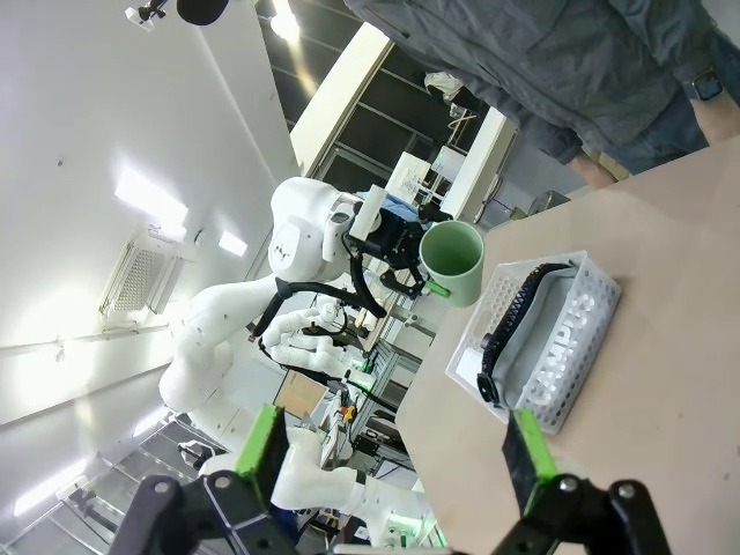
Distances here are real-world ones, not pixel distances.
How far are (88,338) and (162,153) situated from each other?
1.31 m

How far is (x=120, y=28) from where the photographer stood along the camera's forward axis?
137.9 centimetres

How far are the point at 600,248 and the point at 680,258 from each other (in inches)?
7.03

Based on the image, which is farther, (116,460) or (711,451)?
(116,460)

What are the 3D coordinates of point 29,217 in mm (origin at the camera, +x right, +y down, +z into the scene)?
(-1554, -313, 1428)

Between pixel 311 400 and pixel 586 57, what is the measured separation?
9.360ft

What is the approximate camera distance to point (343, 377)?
2339 millimetres

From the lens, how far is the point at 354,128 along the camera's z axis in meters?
5.11

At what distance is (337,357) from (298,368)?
232 mm

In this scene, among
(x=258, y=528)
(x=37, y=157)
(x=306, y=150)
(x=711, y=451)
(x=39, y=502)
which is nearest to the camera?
(x=258, y=528)

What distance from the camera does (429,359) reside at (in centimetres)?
108.7

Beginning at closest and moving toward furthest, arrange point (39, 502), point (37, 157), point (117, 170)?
point (37, 157), point (117, 170), point (39, 502)

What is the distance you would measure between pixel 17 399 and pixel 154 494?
2646 mm

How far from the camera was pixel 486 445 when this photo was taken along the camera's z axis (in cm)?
57.6

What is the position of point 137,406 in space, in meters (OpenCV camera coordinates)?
(-2.309, 1.189, 3.570)

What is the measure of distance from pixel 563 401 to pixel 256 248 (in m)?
4.90

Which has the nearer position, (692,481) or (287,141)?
(692,481)

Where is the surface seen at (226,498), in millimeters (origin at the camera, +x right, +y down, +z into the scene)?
(-41, 61, 103)

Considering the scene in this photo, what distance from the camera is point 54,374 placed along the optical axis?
2059mm

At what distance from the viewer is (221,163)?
3097 millimetres

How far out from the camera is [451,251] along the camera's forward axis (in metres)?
0.61

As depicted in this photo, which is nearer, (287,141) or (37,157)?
(37,157)

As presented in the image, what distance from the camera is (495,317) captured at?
695 millimetres
